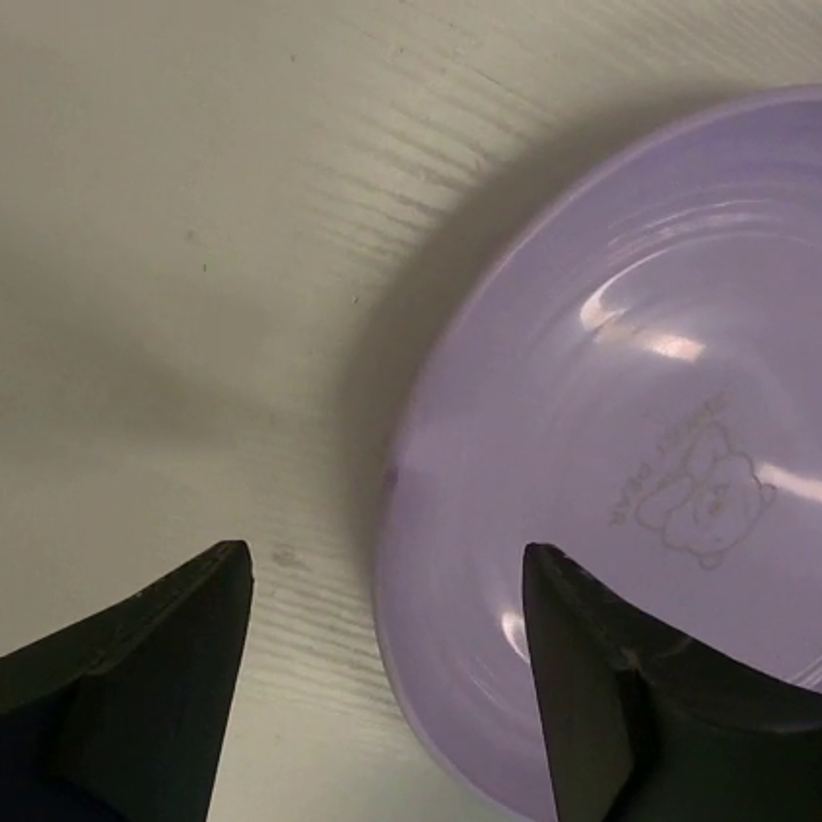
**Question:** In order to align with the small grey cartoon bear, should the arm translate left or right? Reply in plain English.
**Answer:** Relative to the end effector, the small grey cartoon bear falls on the right.

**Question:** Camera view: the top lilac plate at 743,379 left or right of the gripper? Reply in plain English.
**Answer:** The top lilac plate at 743,379 lies to the gripper's right.

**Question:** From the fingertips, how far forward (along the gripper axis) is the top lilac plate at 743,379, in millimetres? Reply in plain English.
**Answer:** The remaining forward travel before the fingers are even with the top lilac plate at 743,379 is 61 millimetres.

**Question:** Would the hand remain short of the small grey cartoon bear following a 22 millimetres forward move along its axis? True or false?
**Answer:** true

